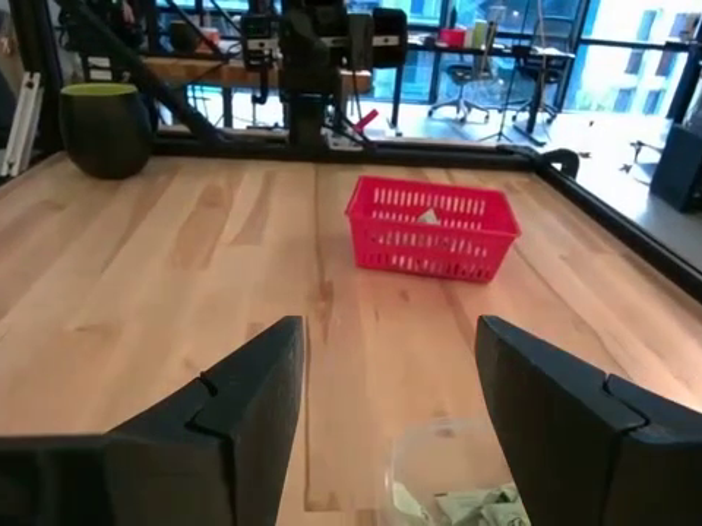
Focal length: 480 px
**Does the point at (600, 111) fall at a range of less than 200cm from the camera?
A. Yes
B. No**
B. No

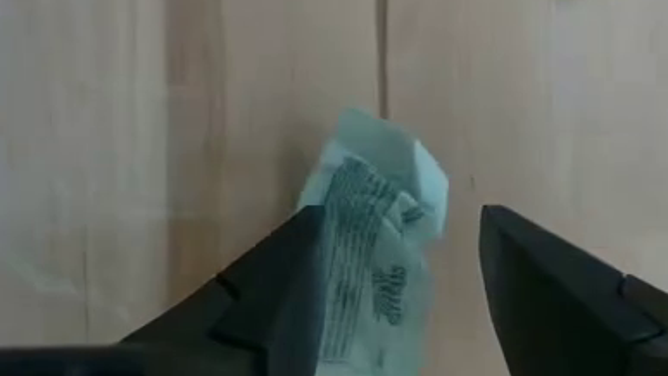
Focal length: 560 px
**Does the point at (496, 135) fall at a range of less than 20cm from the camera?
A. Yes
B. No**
A. Yes

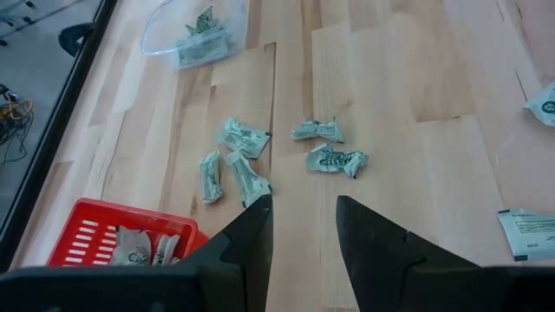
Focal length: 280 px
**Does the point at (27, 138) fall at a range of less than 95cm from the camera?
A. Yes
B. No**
B. No

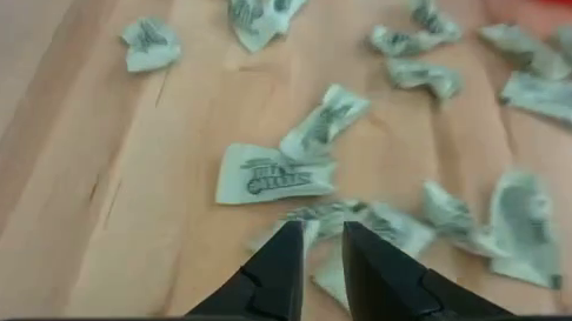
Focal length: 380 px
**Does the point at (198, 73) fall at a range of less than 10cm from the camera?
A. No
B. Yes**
A. No

